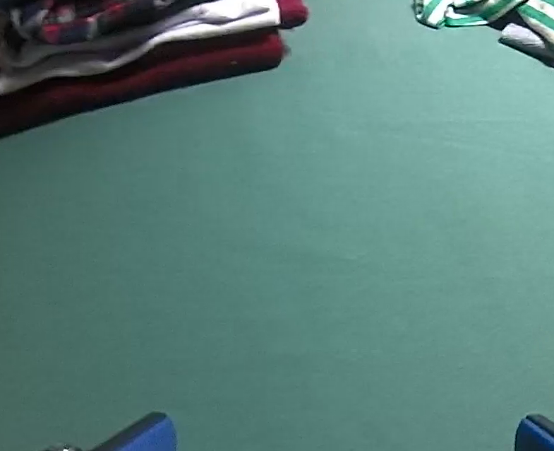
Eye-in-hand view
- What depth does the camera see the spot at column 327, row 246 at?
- Estimated at 0.29 m.
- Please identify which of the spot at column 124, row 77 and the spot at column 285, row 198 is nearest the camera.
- The spot at column 285, row 198 is closer to the camera.
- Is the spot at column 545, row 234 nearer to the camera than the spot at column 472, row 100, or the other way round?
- The spot at column 545, row 234, it seems.
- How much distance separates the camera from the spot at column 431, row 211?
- Looks like 0.29 m.
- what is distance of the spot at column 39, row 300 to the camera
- The depth is 0.30 m.
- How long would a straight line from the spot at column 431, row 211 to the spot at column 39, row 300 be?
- Approximately 0.24 m.
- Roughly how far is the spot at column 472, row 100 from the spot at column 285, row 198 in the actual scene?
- 0.16 m or so.
